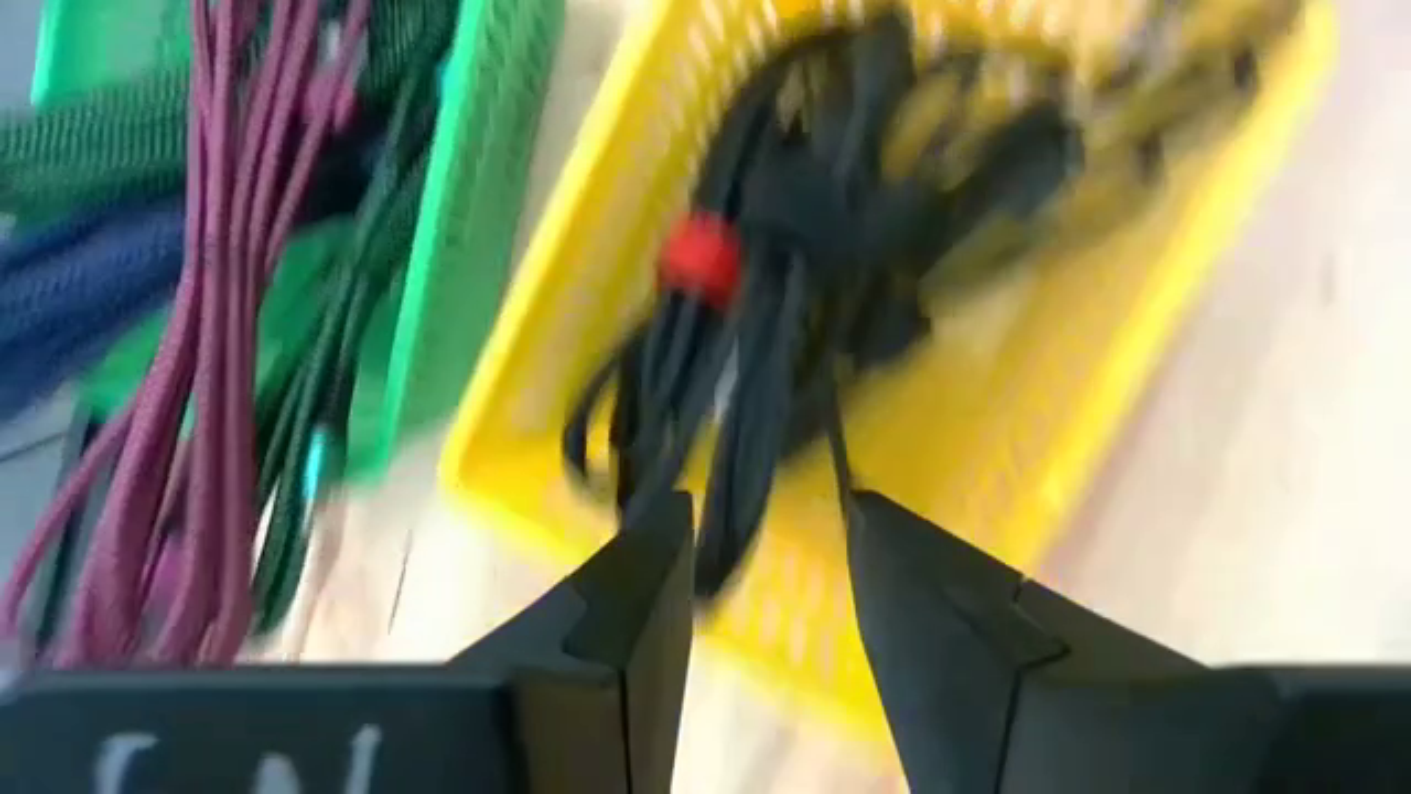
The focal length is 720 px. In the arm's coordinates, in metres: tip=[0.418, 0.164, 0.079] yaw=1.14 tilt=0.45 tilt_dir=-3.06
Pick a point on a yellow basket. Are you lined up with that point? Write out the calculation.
Yellow basket: pixel (982, 426)
Spot straight below the gripper: (820, 491)
Error right in the image ~ 0.039 m
Error up in the image ~ 0.016 m
Image right, in the arm's axes = (cos(yaw), sin(yaw)) = (cos(1.14), sin(1.14)) = (0.418, 0.909)
Image up, in the arm's axes = (-sin(yaw), cos(yaw)) = (-0.909, 0.418)
Move = error right * image right + error up * image up = 0.039 * (0.418, 0.909) + 0.016 * (-0.909, 0.418) = (0.002, 0.042) m
New position = tip + move = (0.418, 0.164) + (0.002, 0.042) = (0.420, 0.206) m
Length of the move = sqrt(0.002**2 + 0.042**2) = 0.042 m
Lined up (within 0.02 m)? 0.042 >= 0.02, so no
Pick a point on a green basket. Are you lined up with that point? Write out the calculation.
Green basket: pixel (104, 40)
Spot straight below the gripper: (820, 491)
Error right in the image ~ -0.169 m
Error up in the image ~ 0.111 m
Image right, in the arm's axes = (cos(yaw), sin(yaw)) = (cos(1.14), sin(1.14)) = (0.418, 0.909)
Image up, in the arm's axes = (-sin(yaw), cos(yaw)) = (-0.909, 0.418)
Move = error right * image right + error up * image up = -0.169 * (0.418, 0.909) + 0.111 * (-0.909, 0.418) = (-0.172, -0.107) m
New position = tip + move = (0.418, 0.164) + (-0.172, -0.107) = (0.246, 0.057) m
Length of the move = sqrt((-0.172)**2 + (-0.107)**2) = 0.203 m
Lined up (within 0.02 m)? 0.203 >= 0.02, so no
